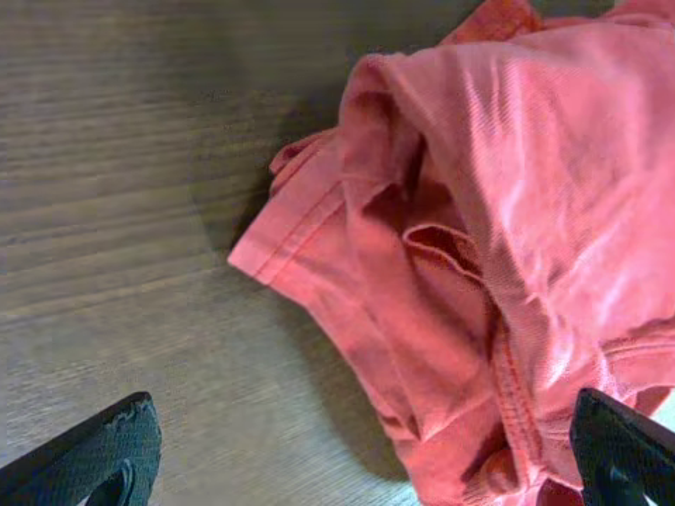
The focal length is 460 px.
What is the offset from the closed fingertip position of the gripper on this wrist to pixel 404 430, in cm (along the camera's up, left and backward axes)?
(-3.4, -2.0, -7.6)

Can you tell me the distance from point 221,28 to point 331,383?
146 mm

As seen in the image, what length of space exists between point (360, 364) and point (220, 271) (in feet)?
0.21

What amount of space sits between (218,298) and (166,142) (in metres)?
0.06

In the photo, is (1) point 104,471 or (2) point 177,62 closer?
(1) point 104,471

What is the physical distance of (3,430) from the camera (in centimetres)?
15.5

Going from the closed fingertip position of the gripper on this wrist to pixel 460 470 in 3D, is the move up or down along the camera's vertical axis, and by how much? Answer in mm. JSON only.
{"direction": "down", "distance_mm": 49}

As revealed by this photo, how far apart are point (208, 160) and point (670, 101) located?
16.1 centimetres

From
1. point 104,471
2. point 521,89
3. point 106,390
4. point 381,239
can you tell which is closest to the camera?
point 104,471

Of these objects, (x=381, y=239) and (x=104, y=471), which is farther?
(x=381, y=239)

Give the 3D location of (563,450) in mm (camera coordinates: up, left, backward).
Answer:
(-61, -69, -135)

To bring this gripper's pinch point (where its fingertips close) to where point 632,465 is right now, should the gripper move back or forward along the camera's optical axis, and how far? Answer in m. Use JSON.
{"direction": "back", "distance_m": 0.024}

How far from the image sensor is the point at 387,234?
14.3cm

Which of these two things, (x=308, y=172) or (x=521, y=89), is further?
(x=308, y=172)

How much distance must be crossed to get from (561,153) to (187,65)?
0.12 meters

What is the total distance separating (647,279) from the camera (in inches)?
5.74

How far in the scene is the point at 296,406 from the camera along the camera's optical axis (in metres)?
0.20

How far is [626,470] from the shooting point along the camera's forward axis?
0.07 meters

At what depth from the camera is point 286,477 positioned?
200 mm

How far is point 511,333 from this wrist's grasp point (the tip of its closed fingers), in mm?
56

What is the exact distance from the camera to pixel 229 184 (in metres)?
0.17

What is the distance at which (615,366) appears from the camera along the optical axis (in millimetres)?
147

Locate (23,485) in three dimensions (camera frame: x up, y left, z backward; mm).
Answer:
(-31, 41, -63)

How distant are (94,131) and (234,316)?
0.261 ft

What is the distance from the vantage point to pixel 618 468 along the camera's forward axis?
7.6 centimetres

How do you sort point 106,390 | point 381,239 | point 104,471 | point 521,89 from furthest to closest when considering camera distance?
point 106,390, point 381,239, point 521,89, point 104,471

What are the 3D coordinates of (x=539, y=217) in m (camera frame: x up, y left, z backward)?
(0.010, -0.055, -0.121)
